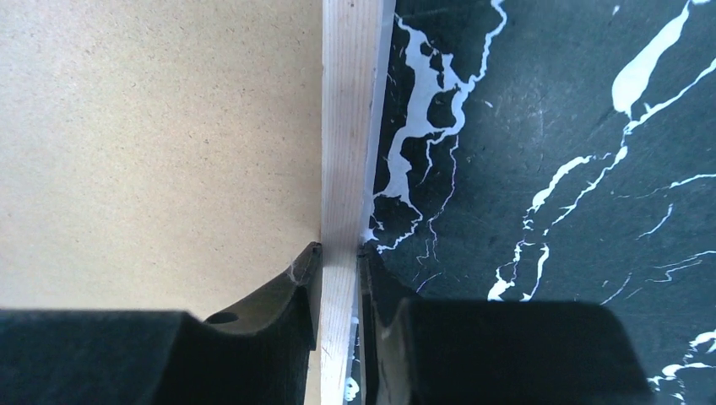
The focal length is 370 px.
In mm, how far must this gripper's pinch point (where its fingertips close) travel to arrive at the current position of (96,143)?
113

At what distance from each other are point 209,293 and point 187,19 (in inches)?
5.79

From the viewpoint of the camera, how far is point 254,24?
0.349 feet

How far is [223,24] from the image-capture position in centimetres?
10.8

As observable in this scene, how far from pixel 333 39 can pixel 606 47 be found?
0.074 metres

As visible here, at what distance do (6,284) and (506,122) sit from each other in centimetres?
35.5

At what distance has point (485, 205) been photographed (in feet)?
0.454

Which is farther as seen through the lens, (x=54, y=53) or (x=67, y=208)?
(x=67, y=208)

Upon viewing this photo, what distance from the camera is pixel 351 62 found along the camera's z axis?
4.10 inches

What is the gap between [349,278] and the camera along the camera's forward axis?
0.526ft

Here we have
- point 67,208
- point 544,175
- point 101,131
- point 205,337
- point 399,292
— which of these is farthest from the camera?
point 67,208

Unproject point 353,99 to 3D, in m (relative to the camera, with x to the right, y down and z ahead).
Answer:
(-0.002, -0.032, 0.111)

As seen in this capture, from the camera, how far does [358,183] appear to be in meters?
0.128

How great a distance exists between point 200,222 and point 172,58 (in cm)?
7.6

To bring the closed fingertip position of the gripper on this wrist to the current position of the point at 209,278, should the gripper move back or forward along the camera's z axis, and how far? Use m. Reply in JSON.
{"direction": "forward", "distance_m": 0.048}

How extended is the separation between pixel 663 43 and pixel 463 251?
9.3cm

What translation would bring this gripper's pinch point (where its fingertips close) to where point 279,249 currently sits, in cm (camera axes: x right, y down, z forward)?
(-2.9, 0.2, 1.8)

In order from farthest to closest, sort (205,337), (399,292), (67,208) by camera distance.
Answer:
1. (67,208)
2. (399,292)
3. (205,337)

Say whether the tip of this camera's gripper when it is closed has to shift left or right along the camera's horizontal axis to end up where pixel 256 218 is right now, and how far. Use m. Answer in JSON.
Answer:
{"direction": "left", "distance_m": 0.036}

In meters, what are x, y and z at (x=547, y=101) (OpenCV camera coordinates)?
(0.057, -0.032, 0.110)

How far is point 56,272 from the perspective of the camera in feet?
0.789

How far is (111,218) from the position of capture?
0.186 m

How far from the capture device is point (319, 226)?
0.498 ft

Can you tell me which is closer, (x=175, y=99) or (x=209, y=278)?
(x=175, y=99)

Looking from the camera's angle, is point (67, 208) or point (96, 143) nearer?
point (96, 143)

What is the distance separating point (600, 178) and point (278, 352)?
0.116 metres

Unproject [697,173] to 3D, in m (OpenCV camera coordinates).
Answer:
(0.104, -0.010, 0.112)
